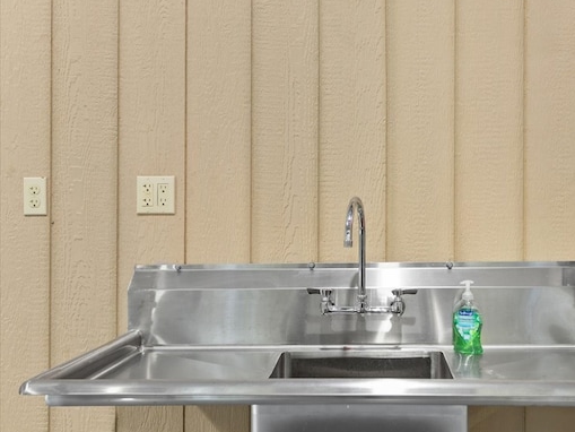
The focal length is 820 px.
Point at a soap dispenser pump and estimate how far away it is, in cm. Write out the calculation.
Pixel: (467, 324)
Edges: (465, 279), (468, 354)
Apparent span = √((468 − 465)² + (354 − 279)²) = 75 px
Physical span ≈ 20.7 cm
Depth = focal length × physical span / apparent span = 820 × 20.7 / 75 = 226.3 cm
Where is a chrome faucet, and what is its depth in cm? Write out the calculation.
Pixel: (362, 275)
Edges: (349, 200), (365, 312)
Apparent span = √((365 − 349)² + (312 − 200)²) = 113 px
Physical span ≈ 31.9 cm
Depth = focal length × physical span / apparent span = 820 × 31.9 / 113 = 231.5 cm
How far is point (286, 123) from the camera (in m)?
2.46
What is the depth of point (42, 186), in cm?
245.8
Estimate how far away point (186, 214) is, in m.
2.46
